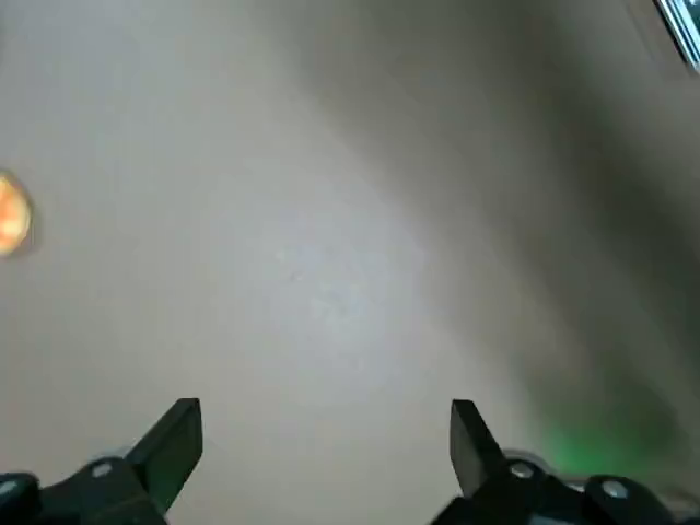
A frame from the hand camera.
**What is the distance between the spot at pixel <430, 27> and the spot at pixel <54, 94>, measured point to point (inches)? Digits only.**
16.7

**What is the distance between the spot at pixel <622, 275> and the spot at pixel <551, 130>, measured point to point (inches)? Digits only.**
8.5

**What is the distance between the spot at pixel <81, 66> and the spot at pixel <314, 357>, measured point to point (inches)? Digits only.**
17.2

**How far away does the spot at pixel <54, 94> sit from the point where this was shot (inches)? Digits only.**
18.5

